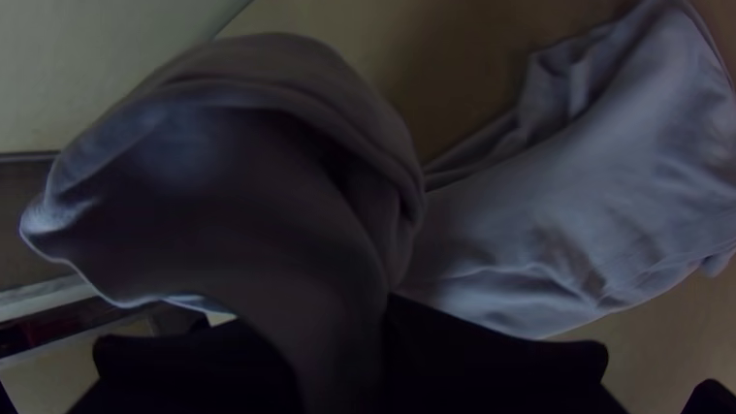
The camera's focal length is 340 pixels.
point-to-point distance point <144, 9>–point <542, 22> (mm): 383
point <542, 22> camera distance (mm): 203
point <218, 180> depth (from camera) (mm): 88
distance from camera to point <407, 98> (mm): 254
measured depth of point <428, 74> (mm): 246
